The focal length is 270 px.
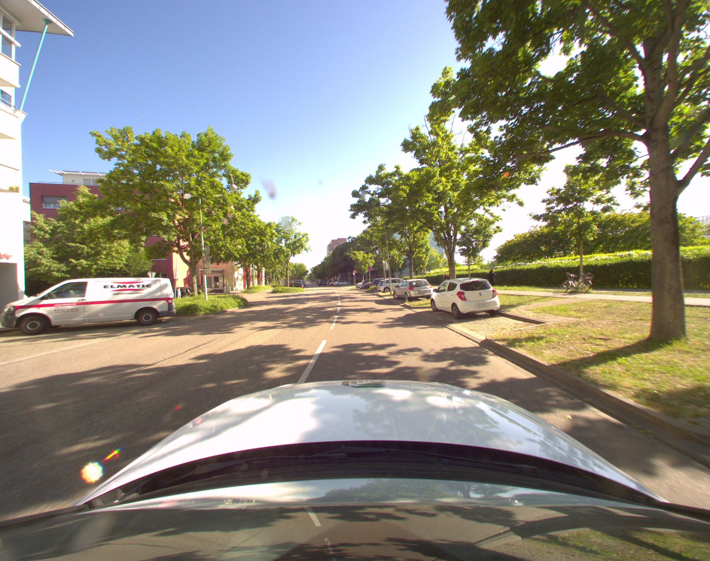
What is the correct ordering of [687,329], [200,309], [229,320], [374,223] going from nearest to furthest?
[687,329] → [229,320] → [200,309] → [374,223]

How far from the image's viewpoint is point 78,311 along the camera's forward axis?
9.74 meters

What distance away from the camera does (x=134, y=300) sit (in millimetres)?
10653

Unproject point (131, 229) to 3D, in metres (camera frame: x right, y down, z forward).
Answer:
(-14.37, -3.04, 16.70)

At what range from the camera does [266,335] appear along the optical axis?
25.8 ft

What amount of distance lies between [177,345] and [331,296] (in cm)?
1810

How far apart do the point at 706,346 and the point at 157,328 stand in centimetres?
1483

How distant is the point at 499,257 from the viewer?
44666 millimetres

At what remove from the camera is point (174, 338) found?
26.2 feet

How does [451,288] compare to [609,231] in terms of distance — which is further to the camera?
[609,231]

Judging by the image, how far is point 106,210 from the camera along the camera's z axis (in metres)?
13.2

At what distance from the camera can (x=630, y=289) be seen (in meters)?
12.6

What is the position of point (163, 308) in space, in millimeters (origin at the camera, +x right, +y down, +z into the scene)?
(-8302, 1222, 11209)

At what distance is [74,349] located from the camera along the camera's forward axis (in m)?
7.03

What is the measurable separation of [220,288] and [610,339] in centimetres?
4907

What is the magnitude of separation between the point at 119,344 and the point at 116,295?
415 centimetres

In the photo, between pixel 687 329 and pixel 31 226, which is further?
pixel 31 226

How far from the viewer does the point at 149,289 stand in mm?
10994

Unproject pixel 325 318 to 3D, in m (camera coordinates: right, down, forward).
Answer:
(-1.41, 1.60, 10.93)

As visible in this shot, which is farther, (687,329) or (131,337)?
(131,337)

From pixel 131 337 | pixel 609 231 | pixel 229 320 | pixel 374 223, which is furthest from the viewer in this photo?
pixel 609 231

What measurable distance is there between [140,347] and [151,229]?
40.4 ft

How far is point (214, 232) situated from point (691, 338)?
21.6m
